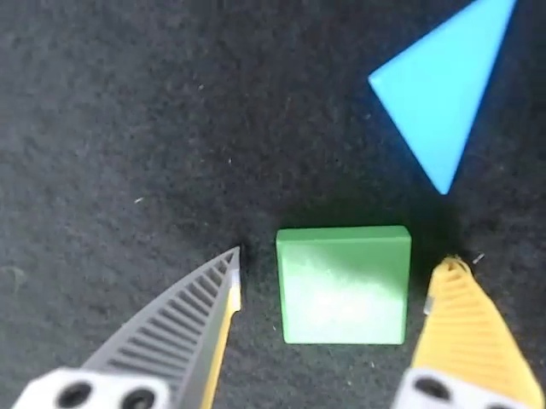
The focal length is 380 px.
Taking depth into account, pixel (53, 342) and pixel (412, 294) are 144mm apart.
Depth-wise, pixel (53, 342) exceeds pixel (497, 62) by 67mm.
The photo places pixel (52, 385) at a depth of 72mm.
The z-distance from the camera to pixel (449, 77) is 95mm.
The estimated depth of pixel (74, 344) from the camera is 159mm.
From the lens, pixel (513, 34) is about 92mm away.
The photo places pixel (412, 294) at a depth of 124mm.
